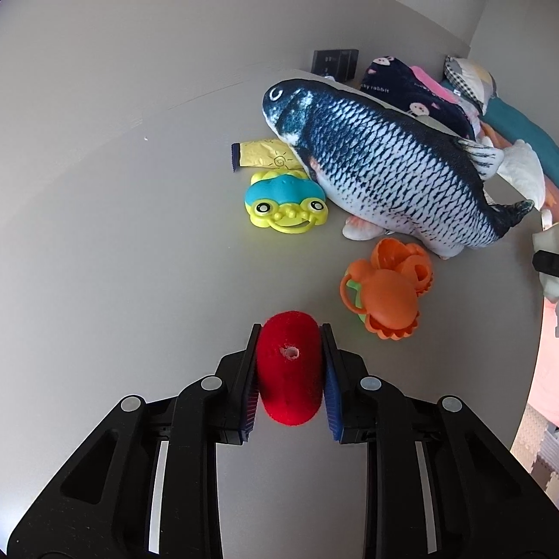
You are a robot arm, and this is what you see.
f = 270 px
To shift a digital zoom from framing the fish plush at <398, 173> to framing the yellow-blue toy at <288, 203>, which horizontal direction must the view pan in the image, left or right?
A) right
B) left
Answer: B
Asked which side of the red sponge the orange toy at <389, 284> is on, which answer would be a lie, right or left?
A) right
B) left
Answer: B
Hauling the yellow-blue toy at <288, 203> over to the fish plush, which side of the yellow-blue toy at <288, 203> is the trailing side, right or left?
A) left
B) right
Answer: A
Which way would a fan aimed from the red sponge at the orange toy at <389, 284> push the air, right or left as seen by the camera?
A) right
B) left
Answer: A
